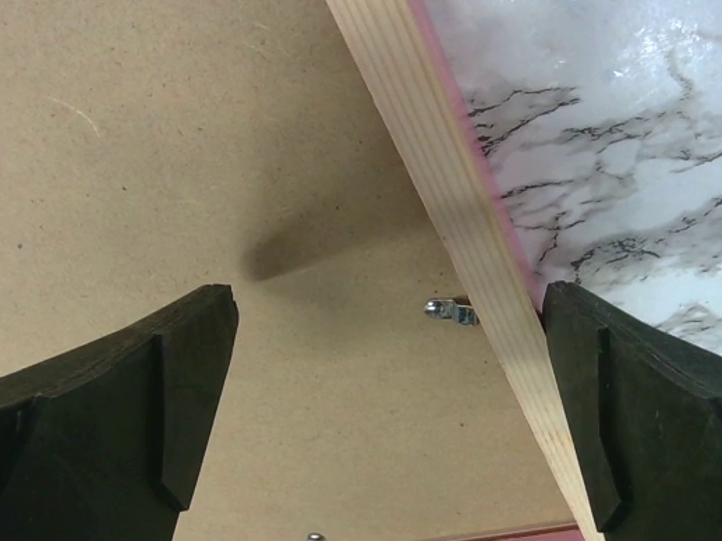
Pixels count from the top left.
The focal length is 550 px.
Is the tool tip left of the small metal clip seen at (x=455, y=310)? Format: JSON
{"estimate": true}
